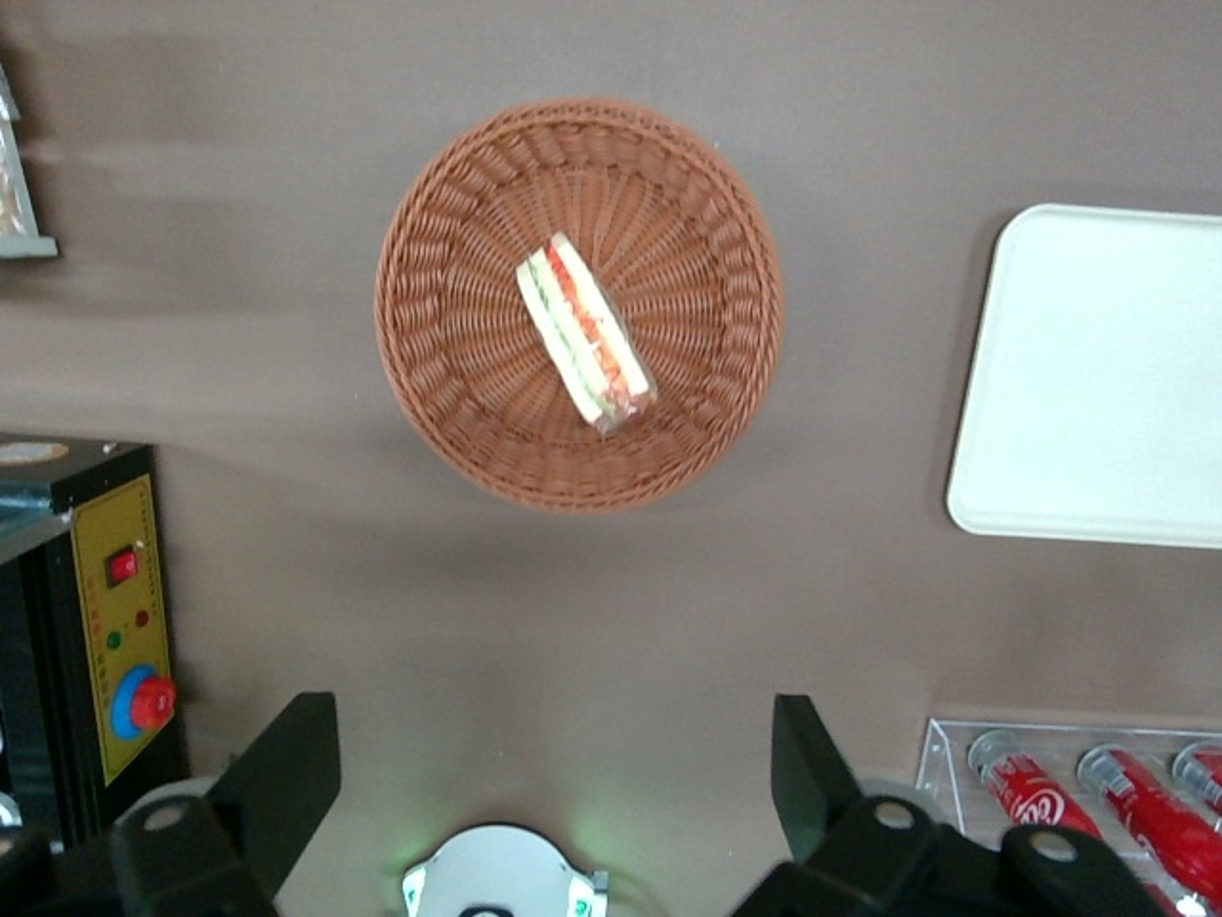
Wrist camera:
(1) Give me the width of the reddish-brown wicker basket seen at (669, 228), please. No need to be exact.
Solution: Around 29 centimeters
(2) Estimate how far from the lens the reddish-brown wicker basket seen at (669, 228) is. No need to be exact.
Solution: Around 55 centimeters
